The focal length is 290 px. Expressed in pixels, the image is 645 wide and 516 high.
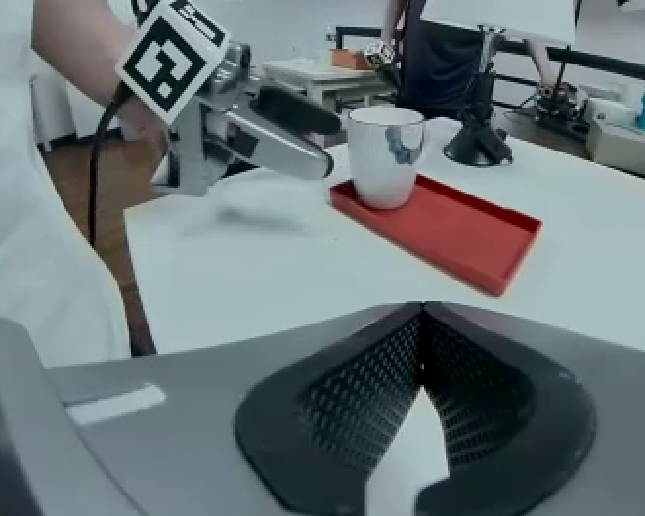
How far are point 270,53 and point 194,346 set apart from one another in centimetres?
414.7

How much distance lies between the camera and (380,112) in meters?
0.288

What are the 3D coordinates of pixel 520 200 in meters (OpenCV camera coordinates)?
(0.236, -0.058, 0.301)

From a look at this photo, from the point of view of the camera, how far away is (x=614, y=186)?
293mm

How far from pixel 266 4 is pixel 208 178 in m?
4.103

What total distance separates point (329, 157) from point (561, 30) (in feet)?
0.987

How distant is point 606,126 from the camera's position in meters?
0.341

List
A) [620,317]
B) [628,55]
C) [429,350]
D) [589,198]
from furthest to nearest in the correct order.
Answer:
[628,55]
[589,198]
[620,317]
[429,350]

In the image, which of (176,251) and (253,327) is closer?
(253,327)

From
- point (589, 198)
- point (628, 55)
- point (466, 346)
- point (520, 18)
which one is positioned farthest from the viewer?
point (628, 55)

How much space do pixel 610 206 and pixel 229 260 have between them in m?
0.443

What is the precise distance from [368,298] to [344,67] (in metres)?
1.336

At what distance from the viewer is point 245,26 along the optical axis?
3055 millimetres

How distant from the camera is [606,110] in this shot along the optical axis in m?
0.479

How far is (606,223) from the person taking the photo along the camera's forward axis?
0.240m

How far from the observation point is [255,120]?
220mm

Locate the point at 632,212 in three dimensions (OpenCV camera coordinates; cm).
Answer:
(38.3, -2.7, 24.4)

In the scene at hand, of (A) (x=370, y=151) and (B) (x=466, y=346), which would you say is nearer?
(B) (x=466, y=346)

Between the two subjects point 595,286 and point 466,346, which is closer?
point 466,346

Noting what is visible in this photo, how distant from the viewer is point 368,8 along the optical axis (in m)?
3.382

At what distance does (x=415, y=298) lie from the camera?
0.723 feet

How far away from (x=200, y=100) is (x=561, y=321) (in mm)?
310

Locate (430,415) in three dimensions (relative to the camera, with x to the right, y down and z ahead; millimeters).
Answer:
(53, 90, 158)
